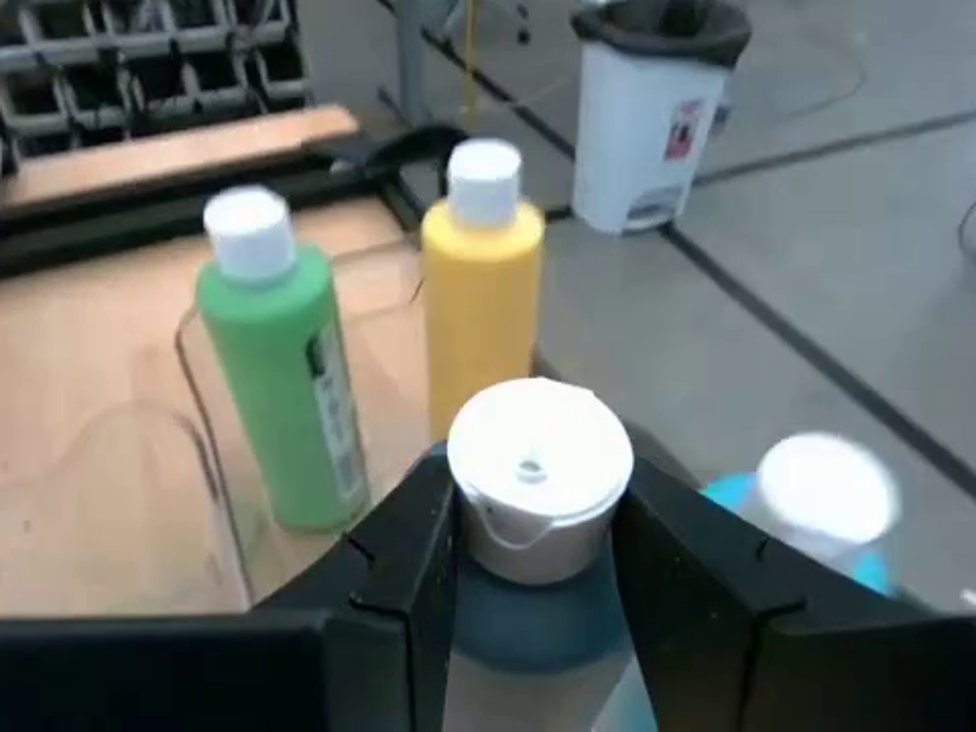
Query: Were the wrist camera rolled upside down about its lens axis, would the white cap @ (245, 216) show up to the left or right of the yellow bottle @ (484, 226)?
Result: Right
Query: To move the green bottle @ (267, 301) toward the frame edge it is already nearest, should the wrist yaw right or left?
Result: Right
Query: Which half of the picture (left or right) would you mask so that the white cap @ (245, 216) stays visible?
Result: Right
